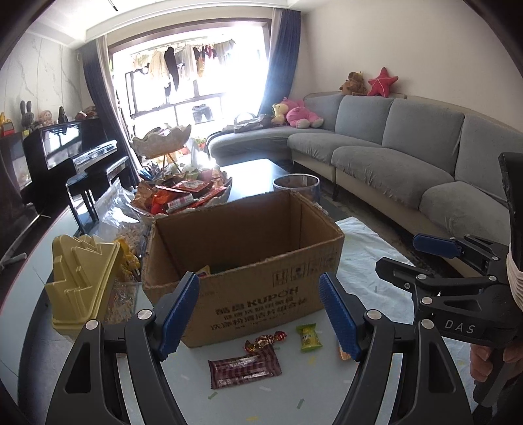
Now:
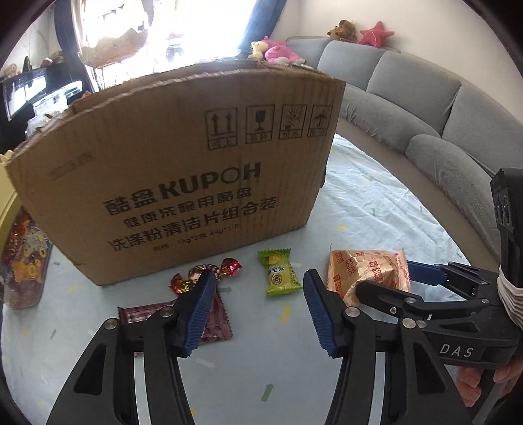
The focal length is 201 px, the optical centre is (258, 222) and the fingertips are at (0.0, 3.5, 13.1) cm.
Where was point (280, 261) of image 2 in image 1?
[309, 331]
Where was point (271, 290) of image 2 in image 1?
[304, 347]
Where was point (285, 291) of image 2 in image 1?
[312, 347]
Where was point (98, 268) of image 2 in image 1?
[194, 338]
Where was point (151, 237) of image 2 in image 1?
[236, 323]
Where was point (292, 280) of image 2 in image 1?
[316, 342]
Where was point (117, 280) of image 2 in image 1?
[203, 344]
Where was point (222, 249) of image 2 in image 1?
[274, 325]
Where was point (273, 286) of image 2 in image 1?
[305, 345]
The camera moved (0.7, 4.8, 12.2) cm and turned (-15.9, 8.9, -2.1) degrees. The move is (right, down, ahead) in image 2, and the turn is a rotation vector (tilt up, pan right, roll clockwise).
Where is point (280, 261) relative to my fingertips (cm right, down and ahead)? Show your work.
Same point in image 1: (309, 331)
Lens distortion: too large to triangulate
Depth by eye ≈ 16.3 cm
Right of the camera = (x - centre x) * depth / focal length = (280 - 258) * 16.3 / 201 = 1.8 cm
Down from the camera = (y - centre y) * depth / focal length = (261 - 222) * 16.3 / 201 = 3.2 cm
From the fingertips = (right, down, depth) - fingertips = (1.8, 3.2, 16.3) - (0.0, 3.5, 13.1) = (1.8, -0.3, 3.2) cm
Would the fingertips close on that exact spot? no
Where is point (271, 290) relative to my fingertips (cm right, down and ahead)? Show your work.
Same point in image 1: (304, 347)
Lens distortion: too large to triangulate
Depth by eye ≈ 15.2 cm
Right of the camera ≈ 1.0 cm
Down from the camera ≈ 5.3 cm
From the fingertips = (right, down, depth) - fingertips = (1.0, 5.3, 15.2) - (0.0, 3.5, 13.1) = (1.0, 1.8, 2.1) cm
Would the fingertips close on that exact spot? no
